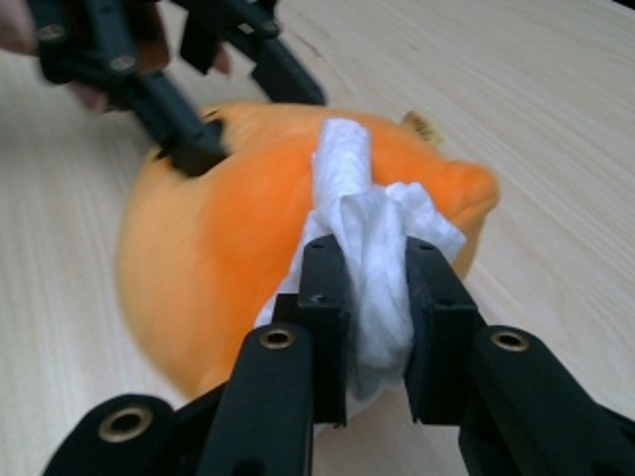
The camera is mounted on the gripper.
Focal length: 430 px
- Say the depth of the point at (x=225, y=250). (in mm)
- Approx. 129 mm
- Looking at this photo, would you say the crumpled white wipe at (x=372, y=258) is nearer to the camera than the point at (x=112, y=248)? True or false?
- True
- The point at (x=112, y=316) is how far from the camera, in mm?
- Approx. 200 mm
- Could you estimate how far the point at (x=580, y=256) is from the camera, in mm?
- Approx. 227 mm
- What distance separates the point at (x=628, y=64) from the camera, in mm?
- Approx. 363 mm
- What is the depth value of the point at (x=48, y=24), in mm?
- Approx. 140 mm
